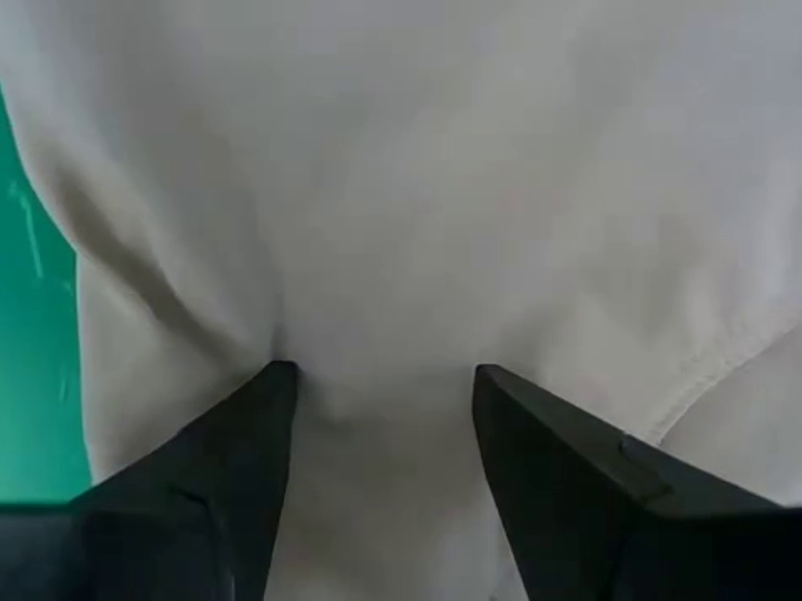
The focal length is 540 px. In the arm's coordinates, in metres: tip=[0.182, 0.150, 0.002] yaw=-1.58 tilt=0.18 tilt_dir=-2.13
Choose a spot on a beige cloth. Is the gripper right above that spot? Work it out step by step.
Beige cloth: at (473, 184)
Where the gripper would land: (386, 386)
Offset right in the image ≈ 0.017 m
Offset up in the image ≈ 0.040 m
Image right, in the arm's axes = (cos(yaw), sin(yaw)) = (cos(-1.58), sin(-1.58)) = (-0.009, -1.000)
Image up, in the arm's axes = (-sin(yaw), cos(yaw)) = (1.000, -0.009)
Move = offset right × image right + offset up × image up = 0.017 × (-0.009, -1.000) + 0.040 × (1.000, -0.009) = (0.040, -0.017) m
Target = tip + move = (0.182, 0.150) + (0.040, -0.017) = (0.222, 0.133) m
Distance to move = √(0.040² + (-0.017)²) = 0.043 m
Lined up (within 0.02 m)? 0.043 ≥ 0.02, so no
